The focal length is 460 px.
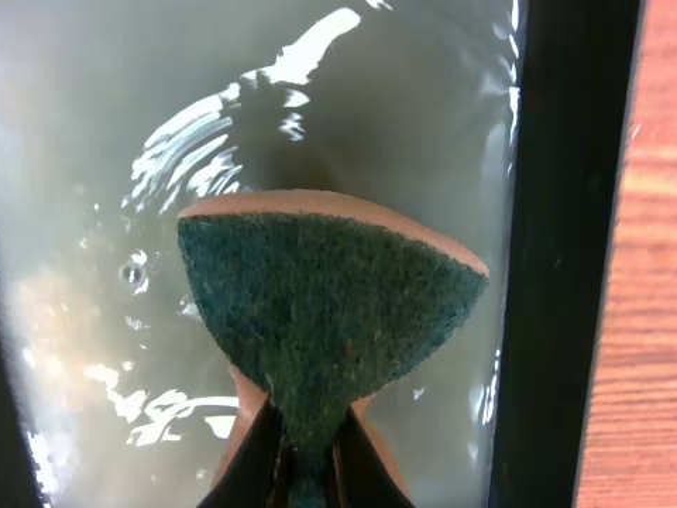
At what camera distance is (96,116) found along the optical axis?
0.132 metres

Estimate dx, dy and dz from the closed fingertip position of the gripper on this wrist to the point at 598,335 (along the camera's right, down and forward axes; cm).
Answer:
(7.4, -1.4, 2.8)

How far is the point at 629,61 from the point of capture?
105mm

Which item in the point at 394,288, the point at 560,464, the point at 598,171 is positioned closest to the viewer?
the point at 394,288

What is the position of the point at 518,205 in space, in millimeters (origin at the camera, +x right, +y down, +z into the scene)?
(56, -15, 149)

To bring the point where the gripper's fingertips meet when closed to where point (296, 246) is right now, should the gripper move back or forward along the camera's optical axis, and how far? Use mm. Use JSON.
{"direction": "back", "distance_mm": 18}

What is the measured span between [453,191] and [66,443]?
164mm

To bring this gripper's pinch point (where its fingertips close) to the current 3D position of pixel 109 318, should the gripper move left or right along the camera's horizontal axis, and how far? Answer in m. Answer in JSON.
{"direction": "left", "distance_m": 0.071}

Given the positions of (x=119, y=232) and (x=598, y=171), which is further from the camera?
(x=119, y=232)

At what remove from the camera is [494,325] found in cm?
16.3

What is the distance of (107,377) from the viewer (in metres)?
0.156

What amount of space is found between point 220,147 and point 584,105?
10.0cm

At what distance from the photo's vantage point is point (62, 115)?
5.14 inches

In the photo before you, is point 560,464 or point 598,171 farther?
point 560,464

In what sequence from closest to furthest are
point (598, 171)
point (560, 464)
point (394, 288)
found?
point (394, 288) < point (598, 171) < point (560, 464)

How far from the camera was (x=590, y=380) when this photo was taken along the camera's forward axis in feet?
0.415

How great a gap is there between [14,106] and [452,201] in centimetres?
13.7

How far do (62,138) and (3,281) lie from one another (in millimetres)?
52

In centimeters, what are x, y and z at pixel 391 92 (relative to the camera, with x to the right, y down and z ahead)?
(1.6, -4.9, 13.9)

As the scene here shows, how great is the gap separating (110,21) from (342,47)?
6.7 cm

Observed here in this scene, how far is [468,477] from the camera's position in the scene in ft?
0.593

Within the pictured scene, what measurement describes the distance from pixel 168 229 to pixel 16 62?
64 millimetres

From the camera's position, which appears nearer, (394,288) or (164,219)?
(394,288)

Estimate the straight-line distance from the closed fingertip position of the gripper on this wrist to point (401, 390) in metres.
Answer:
0.081

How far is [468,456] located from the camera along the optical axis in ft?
0.585

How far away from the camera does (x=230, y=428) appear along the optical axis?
0.545 ft

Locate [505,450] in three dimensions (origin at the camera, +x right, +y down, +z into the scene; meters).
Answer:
(0.060, 0.071, 0.170)
